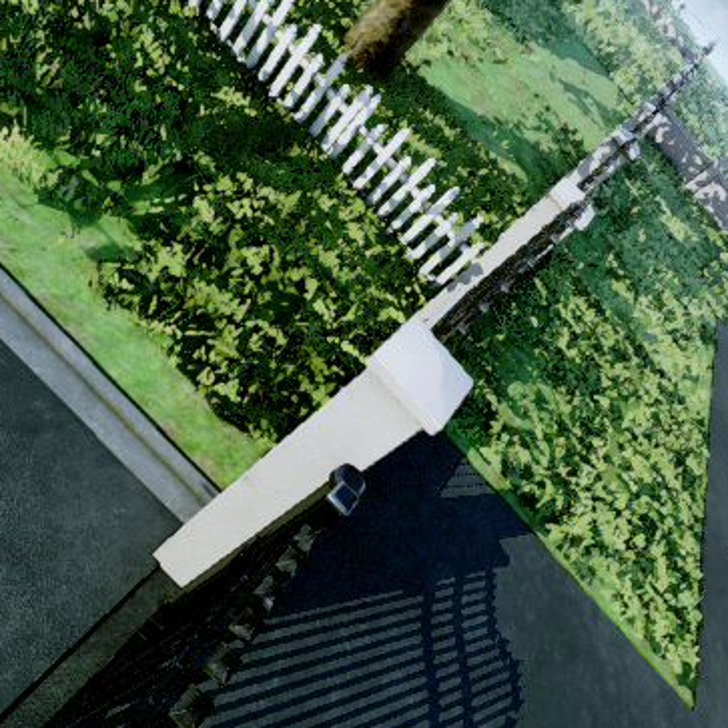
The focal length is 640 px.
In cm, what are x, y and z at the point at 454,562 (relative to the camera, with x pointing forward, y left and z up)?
(586, -86, -183)

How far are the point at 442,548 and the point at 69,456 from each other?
125 inches

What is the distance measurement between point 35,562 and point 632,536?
21.7 ft

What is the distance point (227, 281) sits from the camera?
6.08 metres

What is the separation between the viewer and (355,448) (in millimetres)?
3067

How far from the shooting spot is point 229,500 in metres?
3.70

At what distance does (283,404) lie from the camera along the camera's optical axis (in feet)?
18.7

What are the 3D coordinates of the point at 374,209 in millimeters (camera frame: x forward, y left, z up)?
(7608, -159, 1818)

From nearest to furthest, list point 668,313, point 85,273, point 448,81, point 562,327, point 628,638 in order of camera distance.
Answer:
point 85,273 → point 628,638 → point 562,327 → point 448,81 → point 668,313

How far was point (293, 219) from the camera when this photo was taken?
262 inches

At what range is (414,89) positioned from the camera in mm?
10283

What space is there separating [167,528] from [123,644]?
0.75 m

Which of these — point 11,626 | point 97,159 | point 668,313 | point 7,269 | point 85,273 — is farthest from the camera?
point 668,313

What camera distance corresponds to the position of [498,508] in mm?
6615

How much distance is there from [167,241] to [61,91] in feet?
5.46

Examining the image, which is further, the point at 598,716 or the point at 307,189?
the point at 307,189

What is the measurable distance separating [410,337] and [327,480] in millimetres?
882

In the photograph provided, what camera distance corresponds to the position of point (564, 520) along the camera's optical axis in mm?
7135

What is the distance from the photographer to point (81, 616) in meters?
3.93

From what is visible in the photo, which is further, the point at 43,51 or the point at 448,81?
the point at 448,81

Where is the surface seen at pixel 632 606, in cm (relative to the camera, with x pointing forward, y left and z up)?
(703, -311, -280)

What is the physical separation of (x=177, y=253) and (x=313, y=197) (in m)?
1.78

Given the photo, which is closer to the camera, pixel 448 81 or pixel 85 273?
pixel 85 273
